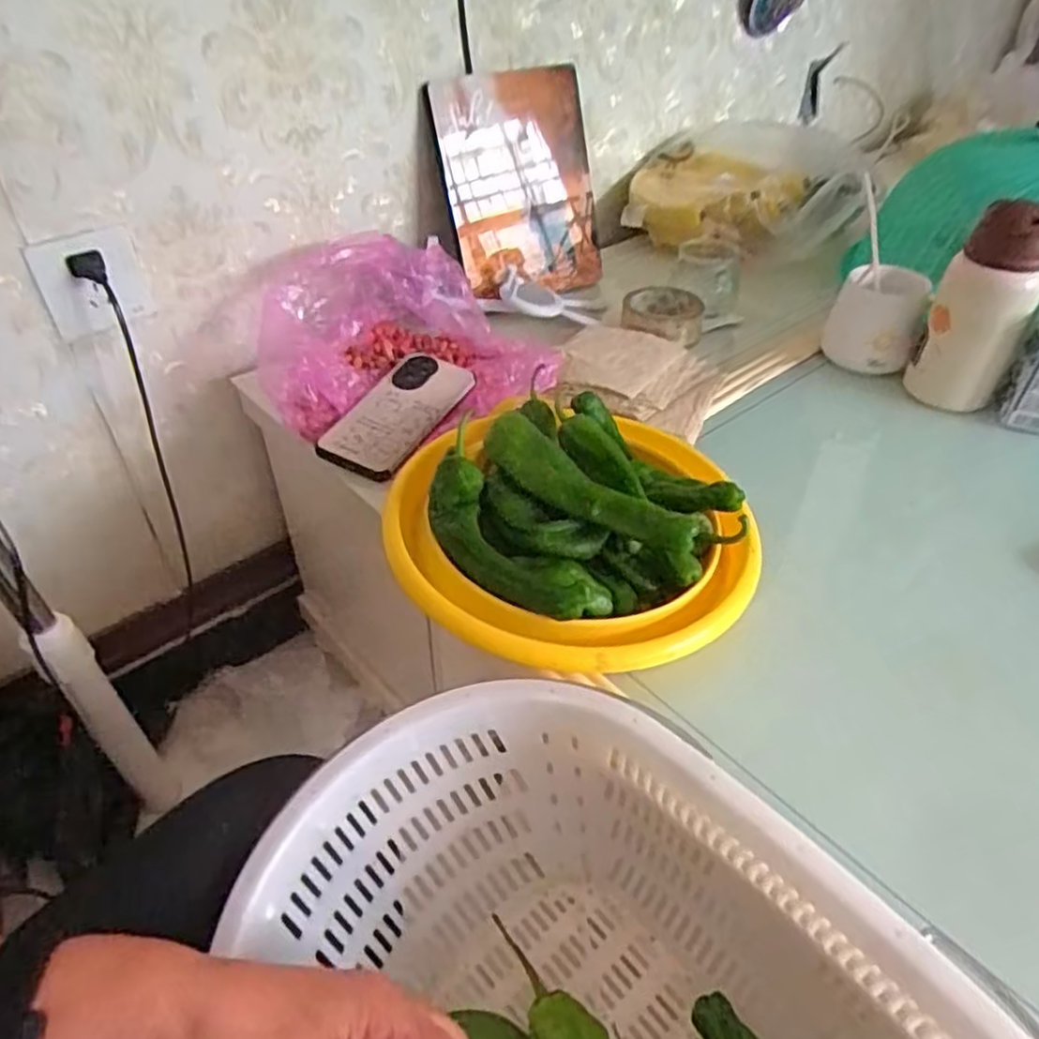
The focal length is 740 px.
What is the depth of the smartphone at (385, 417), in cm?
67.2
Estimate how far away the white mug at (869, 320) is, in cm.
74.7
